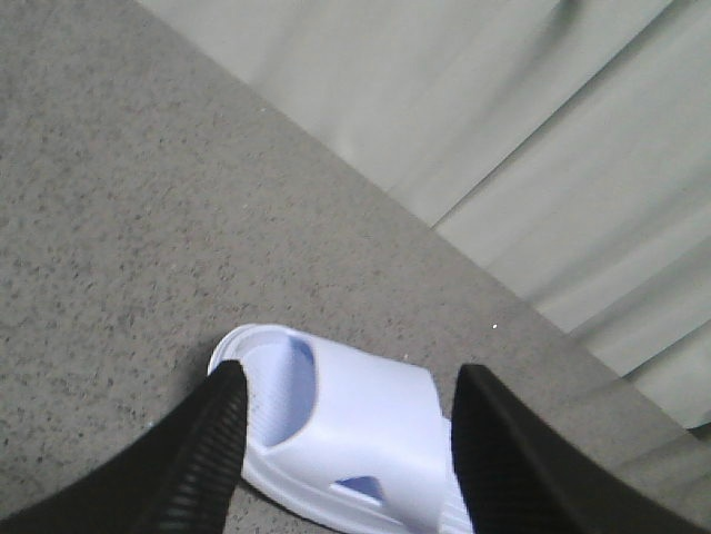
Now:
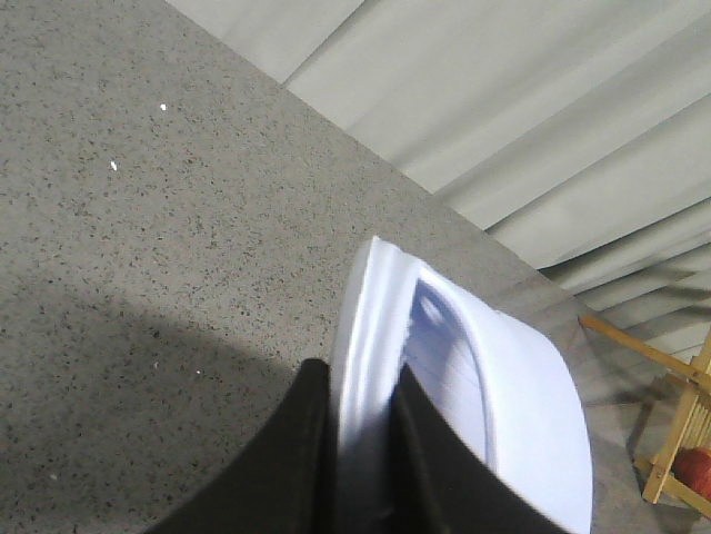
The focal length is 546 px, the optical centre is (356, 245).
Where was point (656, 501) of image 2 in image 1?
out of view
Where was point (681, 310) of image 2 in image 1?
out of view
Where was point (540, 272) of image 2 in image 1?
[688, 431]
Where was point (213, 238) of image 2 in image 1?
[400, 332]
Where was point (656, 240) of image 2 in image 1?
out of view
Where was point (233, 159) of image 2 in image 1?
[406, 276]
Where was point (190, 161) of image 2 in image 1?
[378, 272]
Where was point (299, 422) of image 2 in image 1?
on the gripper
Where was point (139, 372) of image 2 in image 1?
hidden
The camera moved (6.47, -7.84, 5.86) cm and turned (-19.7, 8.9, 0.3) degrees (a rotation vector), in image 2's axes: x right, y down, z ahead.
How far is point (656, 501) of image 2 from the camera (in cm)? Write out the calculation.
Match in image 1: out of view, so can't triangulate
Depth by eye ~ 78.2 cm
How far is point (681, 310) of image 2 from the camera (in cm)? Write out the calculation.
Match in image 1: out of view, so can't triangulate
Depth by eye ~ 107.3 cm
